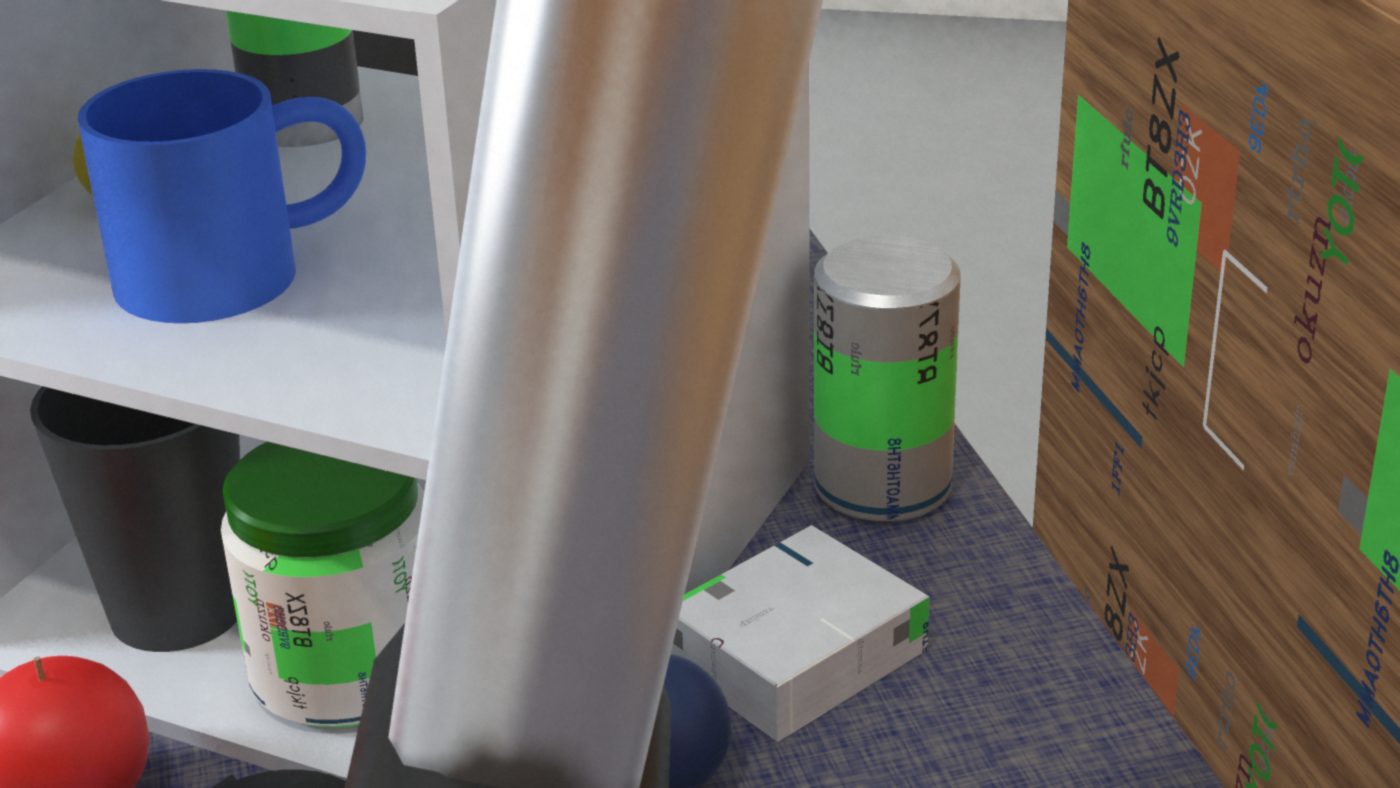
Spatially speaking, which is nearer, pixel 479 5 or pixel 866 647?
pixel 479 5

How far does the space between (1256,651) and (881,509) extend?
325mm

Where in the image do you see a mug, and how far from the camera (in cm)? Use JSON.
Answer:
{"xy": [204, 191], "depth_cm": 77.2}

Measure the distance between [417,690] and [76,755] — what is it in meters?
0.328

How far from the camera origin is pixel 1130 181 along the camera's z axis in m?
1.227

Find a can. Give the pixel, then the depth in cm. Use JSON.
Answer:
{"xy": [885, 377], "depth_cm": 92.4}

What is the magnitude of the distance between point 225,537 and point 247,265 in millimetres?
110

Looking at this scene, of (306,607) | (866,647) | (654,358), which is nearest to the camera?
(654,358)

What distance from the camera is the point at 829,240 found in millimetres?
2708

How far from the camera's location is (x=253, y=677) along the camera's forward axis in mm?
843

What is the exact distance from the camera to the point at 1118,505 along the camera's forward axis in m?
1.322

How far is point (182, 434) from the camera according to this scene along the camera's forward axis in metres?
0.827

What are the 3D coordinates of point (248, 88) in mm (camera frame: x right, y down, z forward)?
(-178, -120, 811)

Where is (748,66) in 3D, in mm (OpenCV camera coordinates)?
(10, -64, 405)

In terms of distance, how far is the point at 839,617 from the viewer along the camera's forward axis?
861mm

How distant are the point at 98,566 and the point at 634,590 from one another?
0.461m

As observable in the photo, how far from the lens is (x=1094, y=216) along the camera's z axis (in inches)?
50.56

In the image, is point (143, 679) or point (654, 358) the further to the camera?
point (143, 679)

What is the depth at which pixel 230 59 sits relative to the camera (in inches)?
39.40
